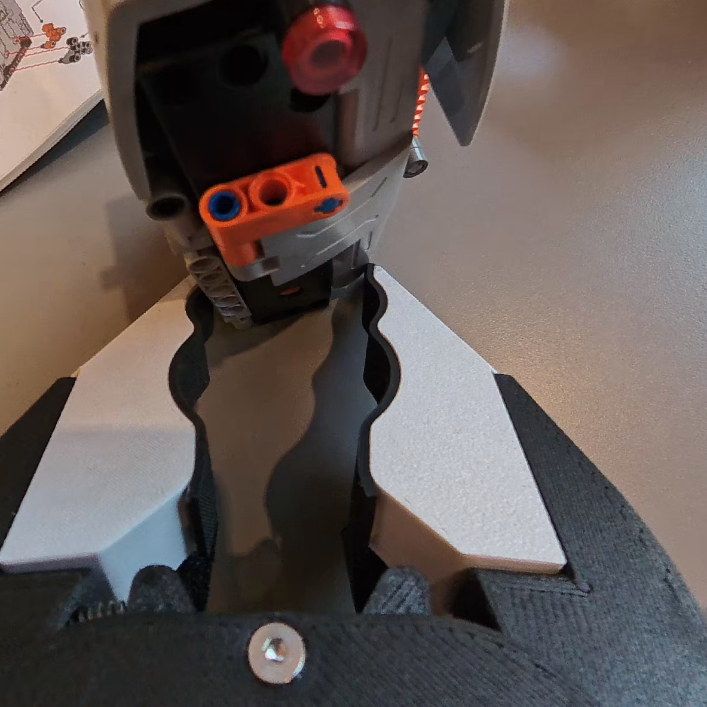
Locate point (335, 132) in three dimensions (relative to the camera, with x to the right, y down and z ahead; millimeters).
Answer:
(-3, -35, 73)

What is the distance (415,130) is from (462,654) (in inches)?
3.10

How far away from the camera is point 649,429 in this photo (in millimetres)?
149

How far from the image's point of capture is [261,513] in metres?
0.14

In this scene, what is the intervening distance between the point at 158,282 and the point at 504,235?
11.4 centimetres

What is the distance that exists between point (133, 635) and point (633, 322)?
154 millimetres

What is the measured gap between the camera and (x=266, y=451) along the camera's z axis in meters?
0.14

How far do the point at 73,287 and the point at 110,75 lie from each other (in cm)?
12.0

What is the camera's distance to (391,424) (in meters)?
0.09

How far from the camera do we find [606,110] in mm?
172

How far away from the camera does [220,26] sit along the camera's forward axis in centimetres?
5.0

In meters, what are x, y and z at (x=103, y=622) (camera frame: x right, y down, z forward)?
(-0.028, 0.029, 0.052)

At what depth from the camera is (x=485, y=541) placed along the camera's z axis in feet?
0.23

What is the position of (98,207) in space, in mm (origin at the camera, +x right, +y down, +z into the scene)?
(-90, -52, 155)

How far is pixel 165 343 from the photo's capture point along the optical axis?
0.320 feet

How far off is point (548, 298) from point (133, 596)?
5.45 inches

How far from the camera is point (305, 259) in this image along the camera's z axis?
0.322 feet
